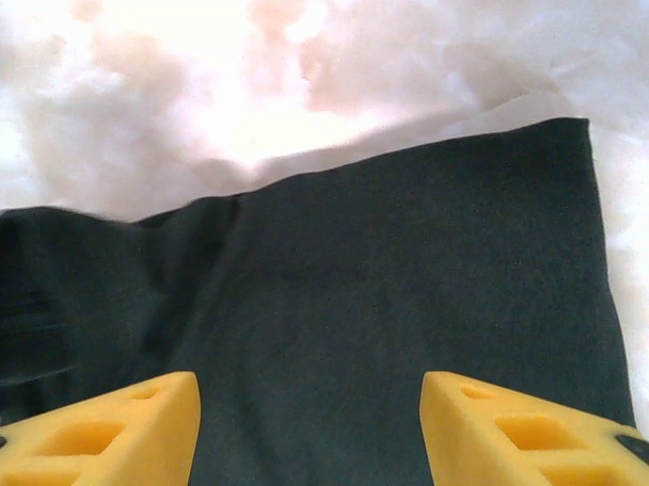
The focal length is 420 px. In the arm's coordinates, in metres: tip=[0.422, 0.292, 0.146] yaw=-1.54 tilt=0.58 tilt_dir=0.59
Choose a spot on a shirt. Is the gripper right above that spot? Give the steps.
Shirt: at (392, 263)
Going straight down, the gripper lands at: (381, 319)
Gap right in the picture ≈ 0.005 m
Gap up in the picture ≈ 0.025 m
Picture right, in the arm's axes = (cos(yaw), sin(yaw)) = (cos(-1.54), sin(-1.54)) = (0.031, -1.000)
Picture up, in the arm's axes = (-sin(yaw), cos(yaw)) = (1.000, 0.031)
Move = gap right * picture right + gap up * picture up = 0.005 * (0.031, -1.000) + 0.025 * (1.000, 0.031) = (0.025, -0.004) m
Goal = tip + move = (0.422, 0.292) + (0.025, -0.004) = (0.447, 0.288) m
Length of the move = sqrt(0.025^2 + (-0.004)^2) = 0.025 m
Lined up (within 0.02 m)? 0.025 >= 0.02, so no
